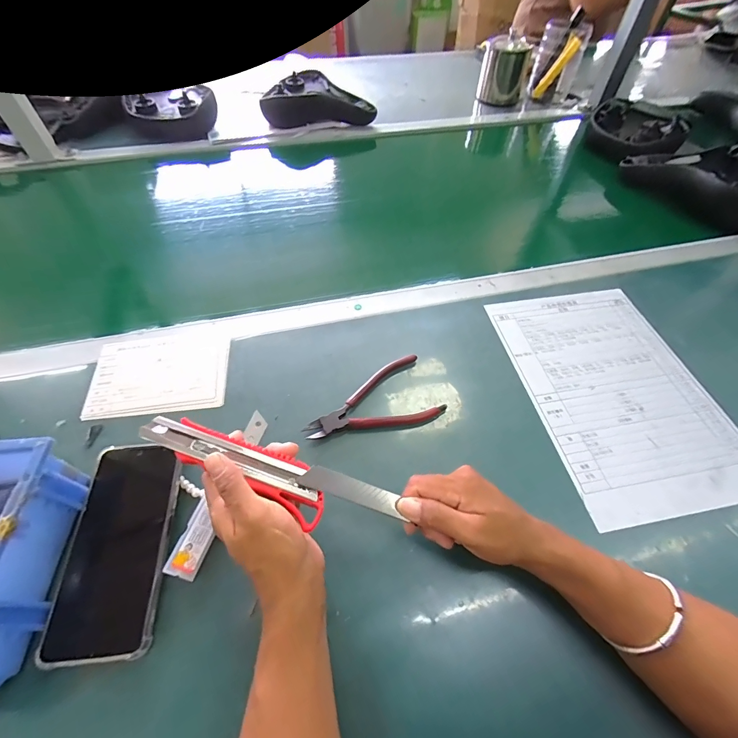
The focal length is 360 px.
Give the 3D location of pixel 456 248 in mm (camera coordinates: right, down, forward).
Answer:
(322, -444, 1327)

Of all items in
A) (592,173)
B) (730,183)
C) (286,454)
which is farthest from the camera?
(592,173)

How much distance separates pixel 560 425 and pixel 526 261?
1006 millimetres

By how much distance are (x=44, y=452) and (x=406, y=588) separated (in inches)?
12.42

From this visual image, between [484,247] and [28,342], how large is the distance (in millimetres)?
2273

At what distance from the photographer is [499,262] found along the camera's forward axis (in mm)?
1309

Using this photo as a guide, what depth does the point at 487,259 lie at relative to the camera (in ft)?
4.33

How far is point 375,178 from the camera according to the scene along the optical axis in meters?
1.20

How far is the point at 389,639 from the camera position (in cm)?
28.6

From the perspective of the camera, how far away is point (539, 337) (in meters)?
0.47

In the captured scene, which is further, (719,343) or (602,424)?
(719,343)

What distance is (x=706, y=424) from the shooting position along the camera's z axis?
401 millimetres

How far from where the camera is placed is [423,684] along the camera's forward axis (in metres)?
0.27

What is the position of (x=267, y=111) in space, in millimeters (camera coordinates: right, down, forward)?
(-229, -579, 810)

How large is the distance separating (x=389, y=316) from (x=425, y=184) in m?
0.91

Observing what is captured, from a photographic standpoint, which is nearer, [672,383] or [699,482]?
[699,482]

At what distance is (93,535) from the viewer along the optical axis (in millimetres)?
359

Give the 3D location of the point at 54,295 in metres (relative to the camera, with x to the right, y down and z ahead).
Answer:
(-1.669, -0.389, 1.910)

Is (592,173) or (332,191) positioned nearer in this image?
(332,191)

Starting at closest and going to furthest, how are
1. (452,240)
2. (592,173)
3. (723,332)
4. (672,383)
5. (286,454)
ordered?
(286,454)
(672,383)
(723,332)
(592,173)
(452,240)

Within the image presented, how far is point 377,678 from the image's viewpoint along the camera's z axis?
0.893 feet

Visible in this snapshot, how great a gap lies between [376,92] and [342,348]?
95.1cm

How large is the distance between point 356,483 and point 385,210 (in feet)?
3.93
